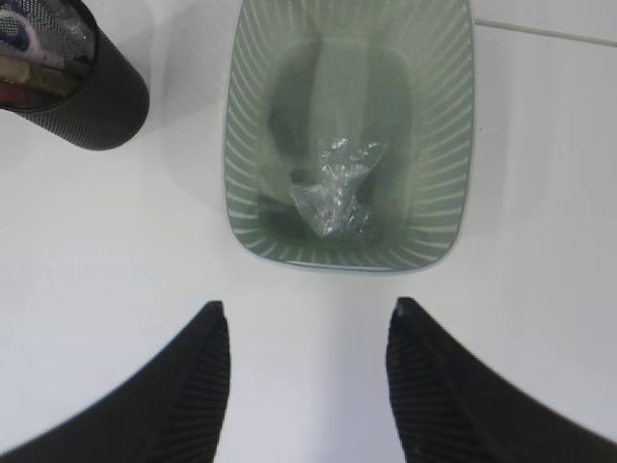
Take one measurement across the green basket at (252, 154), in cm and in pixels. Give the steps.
True size ≈ 15.6 cm
Edge pixels: (225, 136), (472, 136)
Size in the image = 472 − 225 = 247 px
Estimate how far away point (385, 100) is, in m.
0.387
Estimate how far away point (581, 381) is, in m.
0.368
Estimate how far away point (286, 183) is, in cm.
37.8
